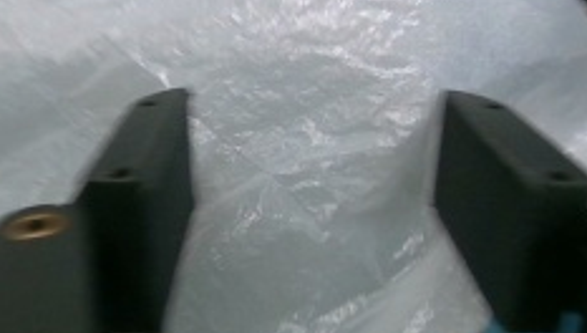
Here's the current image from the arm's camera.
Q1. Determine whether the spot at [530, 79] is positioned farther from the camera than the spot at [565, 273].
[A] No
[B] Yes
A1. B

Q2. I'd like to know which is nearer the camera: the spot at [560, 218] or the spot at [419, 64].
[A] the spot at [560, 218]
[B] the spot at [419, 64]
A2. A

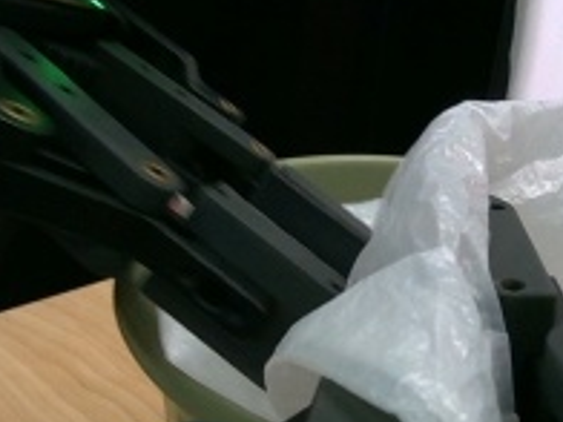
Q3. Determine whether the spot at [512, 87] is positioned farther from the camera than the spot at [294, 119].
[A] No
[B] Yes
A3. B

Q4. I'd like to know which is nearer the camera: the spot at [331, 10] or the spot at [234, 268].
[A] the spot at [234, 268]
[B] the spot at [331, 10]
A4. A

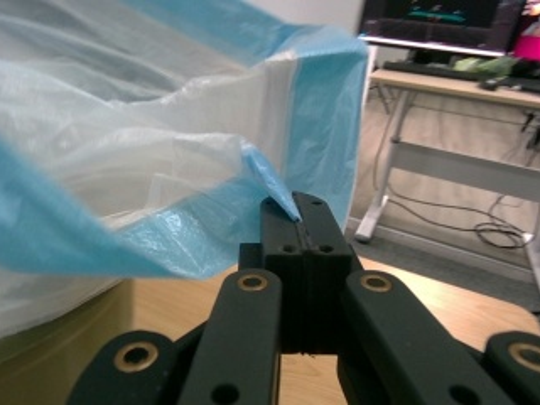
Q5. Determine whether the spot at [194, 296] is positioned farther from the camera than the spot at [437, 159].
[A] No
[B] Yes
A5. A

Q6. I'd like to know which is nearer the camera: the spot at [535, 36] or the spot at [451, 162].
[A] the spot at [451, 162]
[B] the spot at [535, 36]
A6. B

